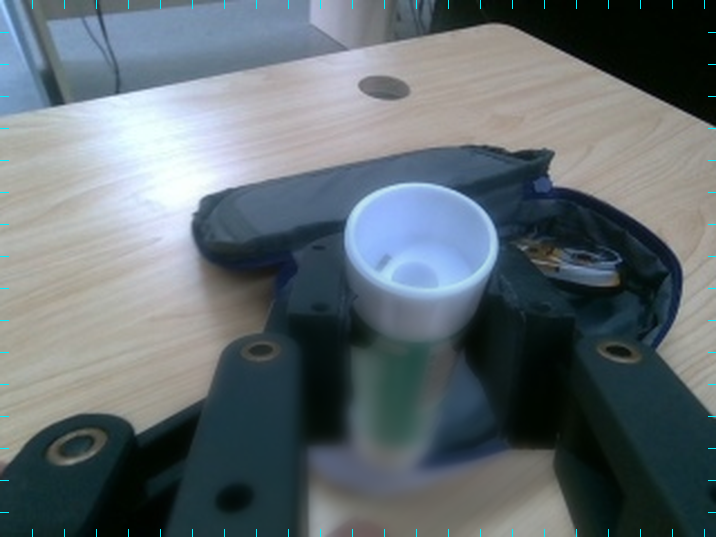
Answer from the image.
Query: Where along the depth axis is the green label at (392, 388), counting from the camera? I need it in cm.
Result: 10.0
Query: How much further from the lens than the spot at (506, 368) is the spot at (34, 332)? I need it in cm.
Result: 15.9
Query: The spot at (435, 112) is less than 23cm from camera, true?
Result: nope
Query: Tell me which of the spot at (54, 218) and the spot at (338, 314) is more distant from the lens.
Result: spot at (54, 218)
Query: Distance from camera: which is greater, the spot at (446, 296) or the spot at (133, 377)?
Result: spot at (133, 377)
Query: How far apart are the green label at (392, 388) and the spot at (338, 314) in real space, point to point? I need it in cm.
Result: 2.9
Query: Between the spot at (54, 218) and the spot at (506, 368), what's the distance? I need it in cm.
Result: 30.7
